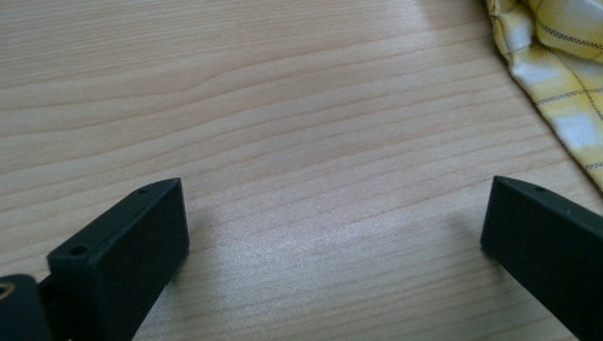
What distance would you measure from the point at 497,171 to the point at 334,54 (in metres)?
0.078

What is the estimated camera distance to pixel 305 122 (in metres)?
0.118

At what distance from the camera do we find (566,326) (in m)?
0.065

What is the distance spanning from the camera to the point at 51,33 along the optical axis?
0.141m

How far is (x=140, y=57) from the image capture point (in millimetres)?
134

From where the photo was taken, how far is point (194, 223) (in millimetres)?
101

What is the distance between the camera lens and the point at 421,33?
0.139 meters

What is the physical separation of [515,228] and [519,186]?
1.0 cm

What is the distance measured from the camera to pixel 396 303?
8.9 cm

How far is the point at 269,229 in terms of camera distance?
0.326 ft

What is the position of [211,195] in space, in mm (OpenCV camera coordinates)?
(-31, 8, 105)

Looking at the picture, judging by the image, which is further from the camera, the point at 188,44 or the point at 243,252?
the point at 188,44

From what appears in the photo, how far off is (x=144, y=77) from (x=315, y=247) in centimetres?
9.9

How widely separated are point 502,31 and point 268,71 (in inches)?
3.86

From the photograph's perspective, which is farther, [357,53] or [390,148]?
[357,53]

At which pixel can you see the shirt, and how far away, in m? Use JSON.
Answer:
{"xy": [562, 78], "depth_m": 0.122}

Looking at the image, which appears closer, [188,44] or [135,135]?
[135,135]

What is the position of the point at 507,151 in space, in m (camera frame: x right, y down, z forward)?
(0.075, -0.007, 0.111)
